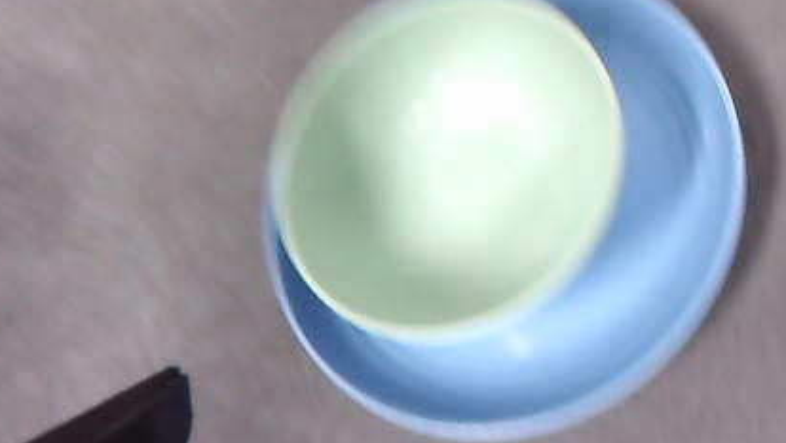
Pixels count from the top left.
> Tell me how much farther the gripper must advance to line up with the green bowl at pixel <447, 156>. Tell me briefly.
241mm.
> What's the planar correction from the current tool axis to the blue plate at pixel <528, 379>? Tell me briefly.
Move 10mm right and 120mm down.
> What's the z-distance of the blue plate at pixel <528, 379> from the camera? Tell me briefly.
Around 336mm.
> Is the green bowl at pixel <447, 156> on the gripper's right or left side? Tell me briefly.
The answer is left.
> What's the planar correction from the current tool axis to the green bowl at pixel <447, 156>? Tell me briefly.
The gripper should go 24mm left and 48mm down.
